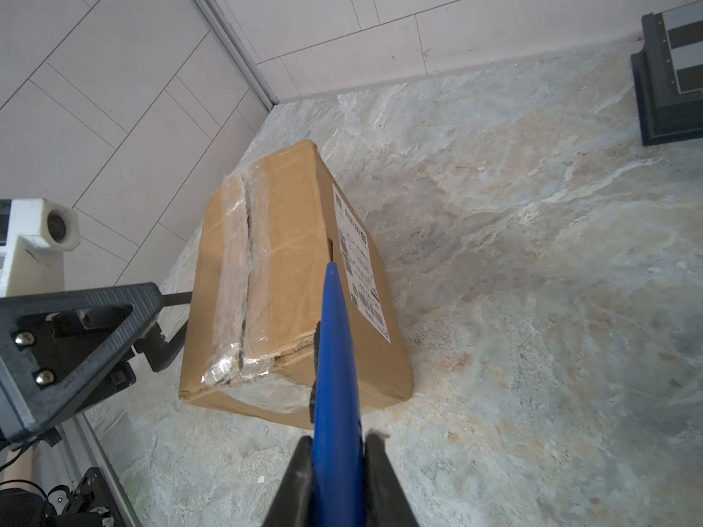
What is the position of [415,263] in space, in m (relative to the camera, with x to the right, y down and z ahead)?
(0.072, 0.002, 0.346)

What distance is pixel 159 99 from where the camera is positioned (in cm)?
58.2

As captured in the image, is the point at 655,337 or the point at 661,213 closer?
the point at 655,337

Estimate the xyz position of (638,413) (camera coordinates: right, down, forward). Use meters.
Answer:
(0.200, 0.098, 0.214)

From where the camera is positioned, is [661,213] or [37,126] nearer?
[661,213]

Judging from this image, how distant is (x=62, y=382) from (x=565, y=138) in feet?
1.536

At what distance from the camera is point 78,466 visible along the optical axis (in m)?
0.416

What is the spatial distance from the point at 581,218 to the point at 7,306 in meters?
0.423

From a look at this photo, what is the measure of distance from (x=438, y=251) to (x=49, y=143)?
2.073 ft

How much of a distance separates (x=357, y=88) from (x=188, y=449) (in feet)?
2.098

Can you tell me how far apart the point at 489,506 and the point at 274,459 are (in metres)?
0.206

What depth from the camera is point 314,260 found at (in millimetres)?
195

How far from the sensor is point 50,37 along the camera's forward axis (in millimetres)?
456

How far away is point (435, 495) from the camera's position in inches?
9.17

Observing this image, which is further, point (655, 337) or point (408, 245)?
point (408, 245)

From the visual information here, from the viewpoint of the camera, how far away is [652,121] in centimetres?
30.9

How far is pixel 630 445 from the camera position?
0.207 m

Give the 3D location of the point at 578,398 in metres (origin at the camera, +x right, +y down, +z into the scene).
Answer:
(0.172, 0.097, 0.230)

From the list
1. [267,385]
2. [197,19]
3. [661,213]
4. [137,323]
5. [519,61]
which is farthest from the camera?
[197,19]

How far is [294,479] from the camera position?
2.47 inches

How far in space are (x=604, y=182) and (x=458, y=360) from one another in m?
0.211

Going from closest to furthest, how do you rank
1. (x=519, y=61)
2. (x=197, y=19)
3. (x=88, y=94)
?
(x=519, y=61) → (x=88, y=94) → (x=197, y=19)

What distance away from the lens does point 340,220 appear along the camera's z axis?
0.246 meters
